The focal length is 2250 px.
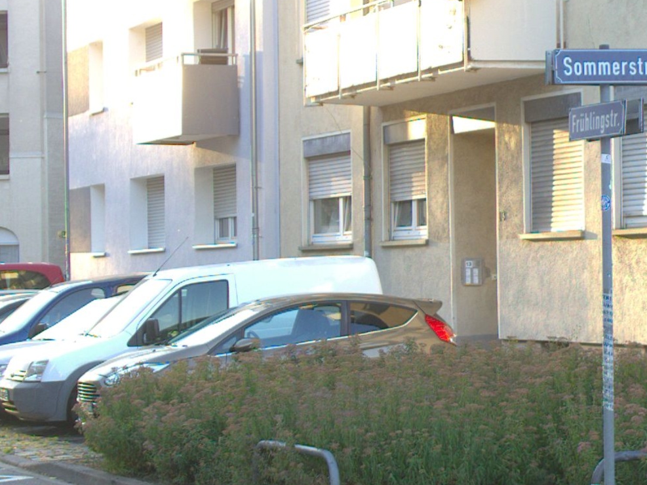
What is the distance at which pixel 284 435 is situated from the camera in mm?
15966

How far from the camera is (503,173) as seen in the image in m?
28.7

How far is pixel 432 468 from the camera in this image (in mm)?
14736

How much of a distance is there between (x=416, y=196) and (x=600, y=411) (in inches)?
625

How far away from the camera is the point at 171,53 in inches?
1643

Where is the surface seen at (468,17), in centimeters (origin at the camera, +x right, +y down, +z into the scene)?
(167, -258, 2583)

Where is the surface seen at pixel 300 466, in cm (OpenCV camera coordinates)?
(-16, 152, 1524)

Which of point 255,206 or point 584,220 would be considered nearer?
point 584,220

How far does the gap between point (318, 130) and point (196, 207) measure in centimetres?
596

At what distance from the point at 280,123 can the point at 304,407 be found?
19.3m

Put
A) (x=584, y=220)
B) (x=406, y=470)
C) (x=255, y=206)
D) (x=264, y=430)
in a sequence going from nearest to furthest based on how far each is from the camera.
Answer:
(x=406, y=470)
(x=264, y=430)
(x=584, y=220)
(x=255, y=206)

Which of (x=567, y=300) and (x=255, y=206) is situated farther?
(x=255, y=206)

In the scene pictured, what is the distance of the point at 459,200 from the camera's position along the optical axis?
94.9ft

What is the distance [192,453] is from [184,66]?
21.8m

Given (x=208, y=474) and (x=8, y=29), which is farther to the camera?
(x=8, y=29)

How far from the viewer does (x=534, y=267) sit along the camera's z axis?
2689cm

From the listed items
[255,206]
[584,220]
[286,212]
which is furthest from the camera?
[255,206]

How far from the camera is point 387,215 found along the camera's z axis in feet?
102

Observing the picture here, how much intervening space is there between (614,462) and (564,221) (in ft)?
41.0

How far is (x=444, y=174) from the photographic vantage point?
29.6 metres

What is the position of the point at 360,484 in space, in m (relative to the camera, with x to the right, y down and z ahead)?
(0.24, 1.59, 14.83)

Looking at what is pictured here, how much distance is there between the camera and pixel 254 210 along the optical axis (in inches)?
1470

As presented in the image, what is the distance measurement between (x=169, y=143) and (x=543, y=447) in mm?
25789
